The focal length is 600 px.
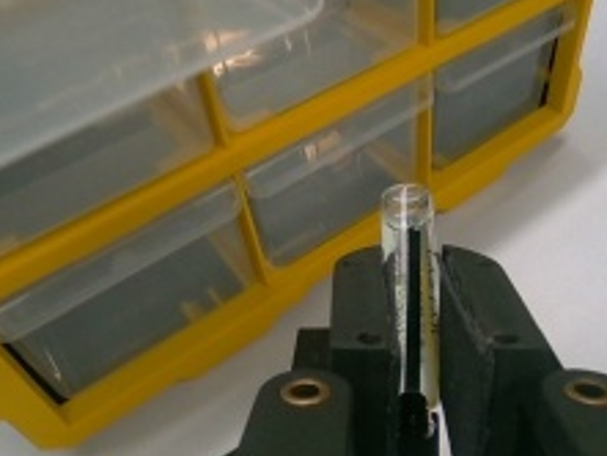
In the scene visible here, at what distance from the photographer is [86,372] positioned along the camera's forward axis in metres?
0.29

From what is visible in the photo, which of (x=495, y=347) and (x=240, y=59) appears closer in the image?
(x=495, y=347)

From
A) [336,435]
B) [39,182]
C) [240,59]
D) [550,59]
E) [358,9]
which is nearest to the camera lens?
[336,435]

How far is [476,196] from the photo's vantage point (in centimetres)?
39.4

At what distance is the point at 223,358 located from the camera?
0.33 m

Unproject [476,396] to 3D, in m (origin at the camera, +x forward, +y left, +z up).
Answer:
(0.077, -0.023, -0.023)

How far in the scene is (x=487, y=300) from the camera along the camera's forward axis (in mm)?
86

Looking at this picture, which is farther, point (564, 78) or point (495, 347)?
point (564, 78)

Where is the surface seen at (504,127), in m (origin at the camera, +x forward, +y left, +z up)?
(0.400, -0.137, 0.068)

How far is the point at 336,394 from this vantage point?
7.1 centimetres

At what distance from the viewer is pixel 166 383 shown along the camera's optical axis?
1.006ft

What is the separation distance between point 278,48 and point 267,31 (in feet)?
0.41

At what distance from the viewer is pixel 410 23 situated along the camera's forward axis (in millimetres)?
296

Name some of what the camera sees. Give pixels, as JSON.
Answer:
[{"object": "small clear plastic vial", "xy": [407, 287]}]

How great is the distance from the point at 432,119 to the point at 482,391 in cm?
28.8

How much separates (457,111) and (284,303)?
155 millimetres

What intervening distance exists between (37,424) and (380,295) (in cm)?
23.8

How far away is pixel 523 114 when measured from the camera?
0.41 m
